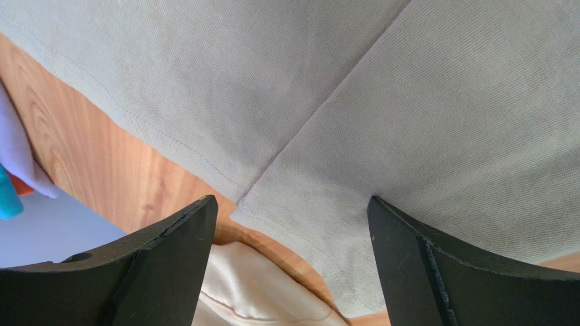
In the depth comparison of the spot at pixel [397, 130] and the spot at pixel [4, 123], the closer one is the spot at pixel [397, 130].
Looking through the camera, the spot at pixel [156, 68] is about 153 millimeters away.
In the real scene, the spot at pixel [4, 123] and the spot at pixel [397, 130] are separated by 324 millimeters, point to point.
